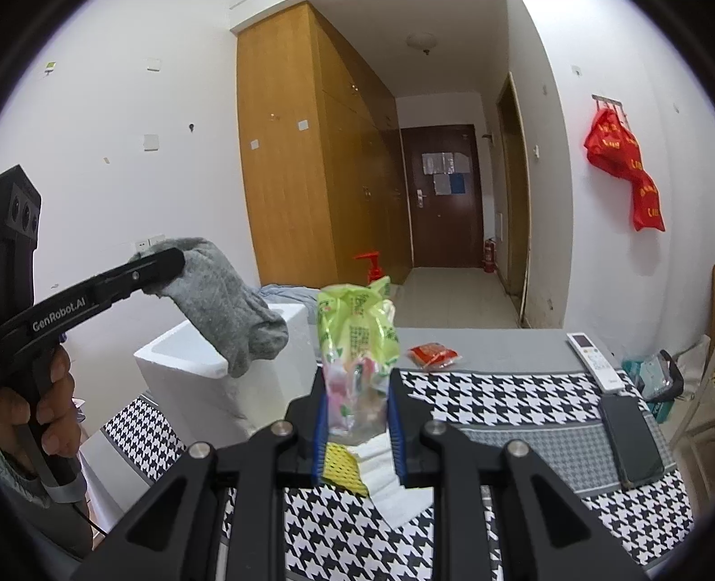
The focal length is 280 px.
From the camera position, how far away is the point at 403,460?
0.224ft

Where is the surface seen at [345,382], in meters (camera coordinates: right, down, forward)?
(-0.005, 0.036, 0.104)

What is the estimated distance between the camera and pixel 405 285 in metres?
3.32

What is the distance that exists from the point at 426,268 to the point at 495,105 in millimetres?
2469

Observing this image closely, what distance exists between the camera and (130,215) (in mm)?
896

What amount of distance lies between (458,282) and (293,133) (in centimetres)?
254.4

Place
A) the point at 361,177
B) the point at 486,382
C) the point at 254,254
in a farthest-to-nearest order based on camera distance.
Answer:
the point at 361,177 → the point at 254,254 → the point at 486,382

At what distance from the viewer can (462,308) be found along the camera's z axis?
2.49 meters

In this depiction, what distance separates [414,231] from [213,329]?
388.7 cm

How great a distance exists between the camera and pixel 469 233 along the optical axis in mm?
3593

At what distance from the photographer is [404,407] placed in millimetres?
90

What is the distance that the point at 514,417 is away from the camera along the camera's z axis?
0.995 feet

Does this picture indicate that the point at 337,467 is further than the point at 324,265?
No

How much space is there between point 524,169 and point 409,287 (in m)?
1.87

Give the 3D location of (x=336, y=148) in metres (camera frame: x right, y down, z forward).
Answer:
(-0.132, -0.882, 1.555)

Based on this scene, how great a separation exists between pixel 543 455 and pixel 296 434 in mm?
326

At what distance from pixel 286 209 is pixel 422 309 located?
1.59 metres

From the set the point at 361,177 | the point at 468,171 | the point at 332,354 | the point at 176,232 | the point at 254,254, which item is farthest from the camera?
the point at 468,171

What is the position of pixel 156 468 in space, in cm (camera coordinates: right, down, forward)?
(-29.0, 25.1, 25.3)

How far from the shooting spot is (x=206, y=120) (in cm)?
122.3

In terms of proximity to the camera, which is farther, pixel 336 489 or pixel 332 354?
pixel 336 489

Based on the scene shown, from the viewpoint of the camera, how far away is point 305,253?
1.63m

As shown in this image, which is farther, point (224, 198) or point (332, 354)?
point (224, 198)
